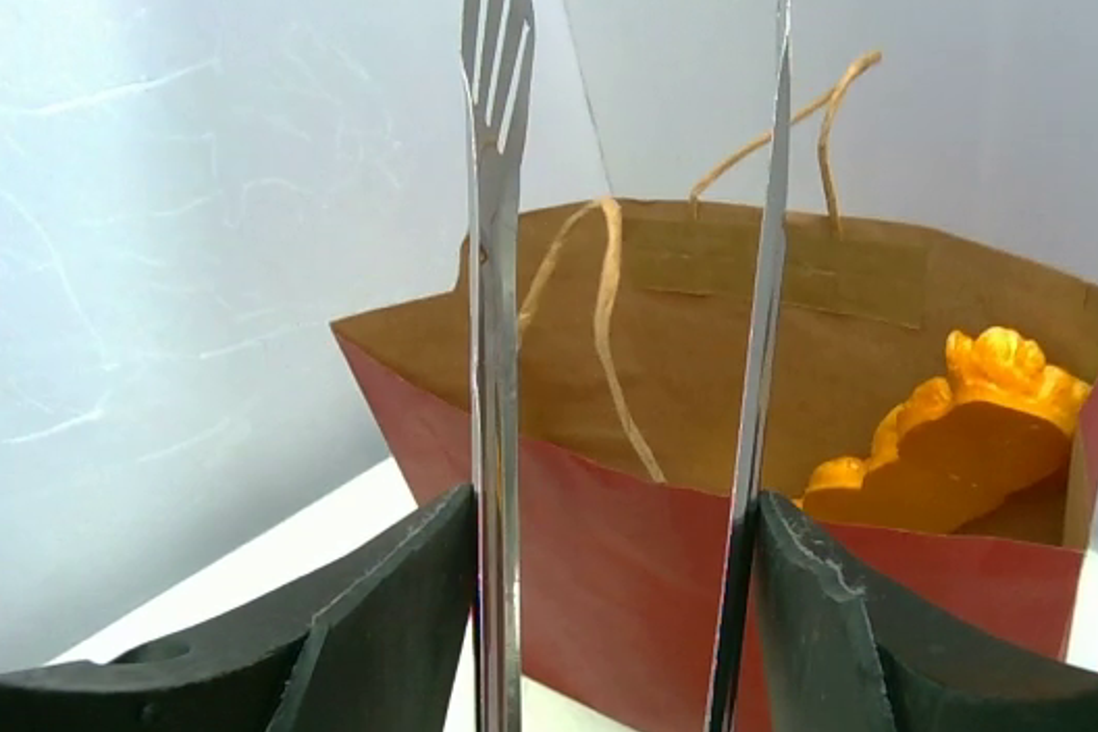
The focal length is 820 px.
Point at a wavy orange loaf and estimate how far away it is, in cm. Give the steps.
Pixel: (982, 433)
Opposite edges: (903, 404), (1000, 501)
Apparent size = sqrt((1000 - 903)**2 + (501 - 404)**2) = 137 px
Real size ~ 5.6 cm
Depth = focal length * real size / apparent size = 820 * 5.6 / 137 = 33.5 cm
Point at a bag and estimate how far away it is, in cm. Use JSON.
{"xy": [635, 304], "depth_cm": 42.1}
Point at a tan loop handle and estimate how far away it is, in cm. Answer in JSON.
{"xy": [533, 302], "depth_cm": 42.2}
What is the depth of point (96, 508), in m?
0.613
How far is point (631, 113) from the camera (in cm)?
66.4
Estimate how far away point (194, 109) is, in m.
0.529
